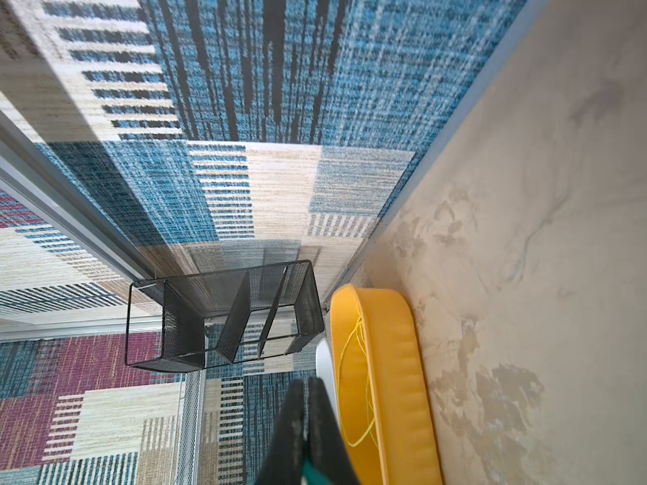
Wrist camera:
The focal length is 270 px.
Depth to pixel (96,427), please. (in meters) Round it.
It's roughly 0.66 m from the lens.

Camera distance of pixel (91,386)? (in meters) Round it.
It's roughly 0.69 m from the lens.

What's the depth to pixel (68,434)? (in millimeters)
The depth is 643 mm.

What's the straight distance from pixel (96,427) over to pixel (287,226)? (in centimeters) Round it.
Somewhere around 73 cm.

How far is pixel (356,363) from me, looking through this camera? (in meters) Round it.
Roughly 0.43 m.

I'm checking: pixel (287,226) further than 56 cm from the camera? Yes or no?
no

